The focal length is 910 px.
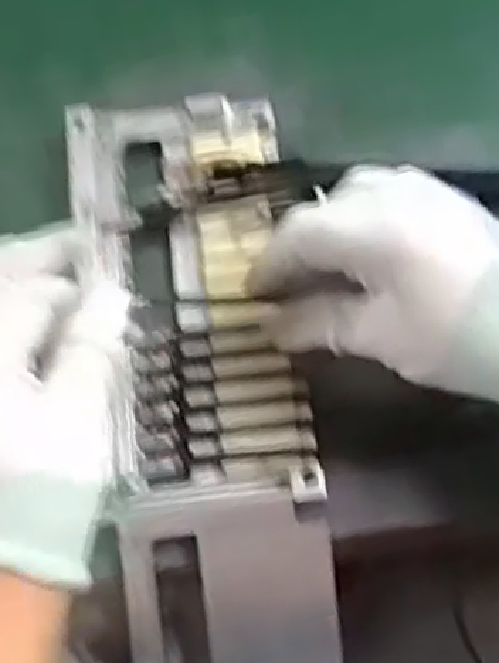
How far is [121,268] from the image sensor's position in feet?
1.39

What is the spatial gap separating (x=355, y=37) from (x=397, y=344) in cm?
38.4

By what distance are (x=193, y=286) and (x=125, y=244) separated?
0.04 m

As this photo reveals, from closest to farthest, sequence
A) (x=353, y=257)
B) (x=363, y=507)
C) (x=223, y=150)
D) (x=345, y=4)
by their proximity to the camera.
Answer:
(x=353, y=257)
(x=363, y=507)
(x=223, y=150)
(x=345, y=4)

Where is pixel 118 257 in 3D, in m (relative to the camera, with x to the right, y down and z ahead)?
(-0.060, -0.034, 0.425)

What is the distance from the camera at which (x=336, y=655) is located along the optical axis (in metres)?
0.38

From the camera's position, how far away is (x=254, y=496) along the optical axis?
1.250ft

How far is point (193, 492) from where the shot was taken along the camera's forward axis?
1.270 ft

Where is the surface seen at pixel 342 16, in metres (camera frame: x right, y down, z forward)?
(0.068, -0.228, 0.669)

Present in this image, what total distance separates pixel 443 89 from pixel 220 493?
1.238ft

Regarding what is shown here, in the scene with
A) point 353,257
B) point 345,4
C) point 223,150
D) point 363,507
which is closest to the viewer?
point 353,257

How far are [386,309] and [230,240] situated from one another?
0.11 m

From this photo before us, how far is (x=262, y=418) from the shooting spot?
40.0 cm

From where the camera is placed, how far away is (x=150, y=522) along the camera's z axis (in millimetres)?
379

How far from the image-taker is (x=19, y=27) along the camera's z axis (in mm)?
697

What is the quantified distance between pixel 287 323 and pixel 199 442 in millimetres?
69

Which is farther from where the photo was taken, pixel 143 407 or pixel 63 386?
pixel 143 407

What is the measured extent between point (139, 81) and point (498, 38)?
27.3 centimetres

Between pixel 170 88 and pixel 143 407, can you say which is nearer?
pixel 143 407

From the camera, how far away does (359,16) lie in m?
0.66

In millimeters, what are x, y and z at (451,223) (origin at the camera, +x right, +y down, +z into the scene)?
(79, -42, 352)

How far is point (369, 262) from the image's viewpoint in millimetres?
342

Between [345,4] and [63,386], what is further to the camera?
[345,4]
